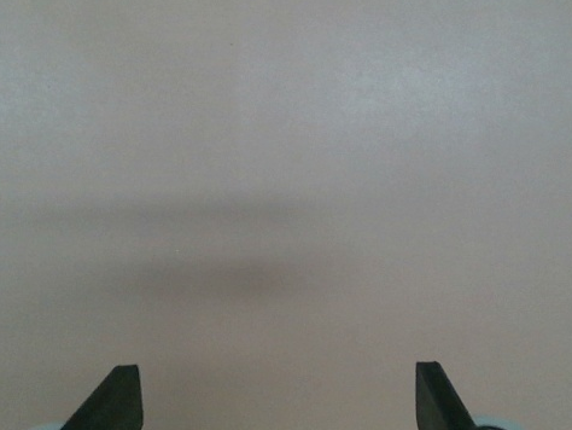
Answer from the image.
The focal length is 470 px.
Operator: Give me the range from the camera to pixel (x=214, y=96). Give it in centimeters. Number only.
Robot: 59.4
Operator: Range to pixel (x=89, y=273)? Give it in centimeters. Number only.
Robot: 64.9
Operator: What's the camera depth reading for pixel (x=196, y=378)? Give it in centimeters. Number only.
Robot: 66.4
